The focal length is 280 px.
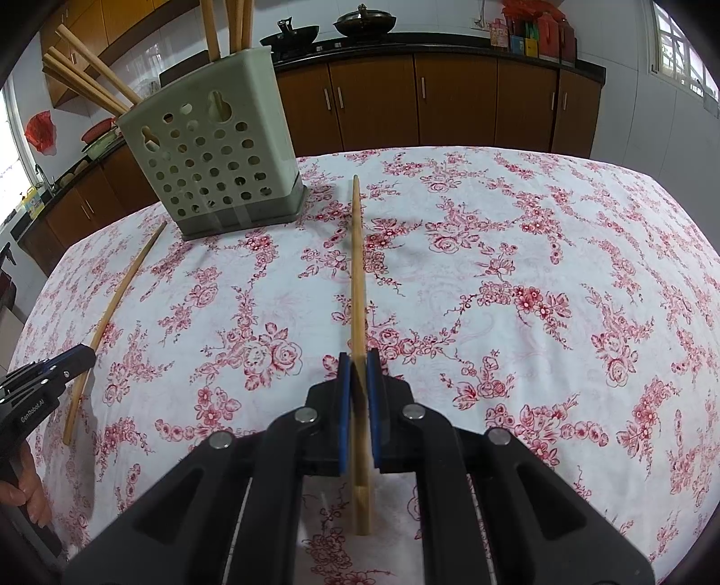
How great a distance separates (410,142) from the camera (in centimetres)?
119.9

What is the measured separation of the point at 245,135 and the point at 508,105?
1.43 metres

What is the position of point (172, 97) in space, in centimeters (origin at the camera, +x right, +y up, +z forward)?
(-12.9, 13.5, 12.0)

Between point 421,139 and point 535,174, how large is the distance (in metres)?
1.14

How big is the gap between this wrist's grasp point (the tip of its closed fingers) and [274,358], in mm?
46

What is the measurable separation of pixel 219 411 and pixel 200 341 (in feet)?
0.17

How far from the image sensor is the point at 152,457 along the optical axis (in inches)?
4.00

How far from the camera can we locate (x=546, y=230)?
17.7 centimetres

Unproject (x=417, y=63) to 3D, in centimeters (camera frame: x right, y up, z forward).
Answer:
(25.6, 101.1, 87.9)

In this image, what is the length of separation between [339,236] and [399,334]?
0.297ft

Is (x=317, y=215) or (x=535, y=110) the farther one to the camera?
(x=535, y=110)

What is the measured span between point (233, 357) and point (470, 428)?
0.13 meters

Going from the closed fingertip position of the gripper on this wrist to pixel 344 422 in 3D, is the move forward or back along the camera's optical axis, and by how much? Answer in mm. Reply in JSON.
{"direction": "back", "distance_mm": 55}

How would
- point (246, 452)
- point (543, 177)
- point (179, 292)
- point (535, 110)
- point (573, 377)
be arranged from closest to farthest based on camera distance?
1. point (246, 452)
2. point (573, 377)
3. point (179, 292)
4. point (543, 177)
5. point (535, 110)

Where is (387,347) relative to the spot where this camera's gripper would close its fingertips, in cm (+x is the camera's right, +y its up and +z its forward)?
(1.3, 1.0, 0.6)

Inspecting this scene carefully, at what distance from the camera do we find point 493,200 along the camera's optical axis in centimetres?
20.7

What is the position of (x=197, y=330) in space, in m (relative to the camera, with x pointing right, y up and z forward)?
(-0.104, -0.024, 0.155)

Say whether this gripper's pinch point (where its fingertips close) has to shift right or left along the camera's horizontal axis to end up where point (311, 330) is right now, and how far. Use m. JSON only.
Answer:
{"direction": "left", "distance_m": 0.027}

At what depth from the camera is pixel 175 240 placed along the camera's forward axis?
0.24 metres

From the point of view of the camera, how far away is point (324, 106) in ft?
3.42

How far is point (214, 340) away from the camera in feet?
0.49

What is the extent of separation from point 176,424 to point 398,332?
13.4cm

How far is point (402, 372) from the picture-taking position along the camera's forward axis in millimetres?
125

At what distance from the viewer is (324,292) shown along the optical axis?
163 millimetres

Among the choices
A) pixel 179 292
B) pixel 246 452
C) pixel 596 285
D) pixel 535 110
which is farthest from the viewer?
pixel 535 110

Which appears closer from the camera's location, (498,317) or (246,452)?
(246,452)

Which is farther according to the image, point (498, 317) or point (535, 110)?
point (535, 110)
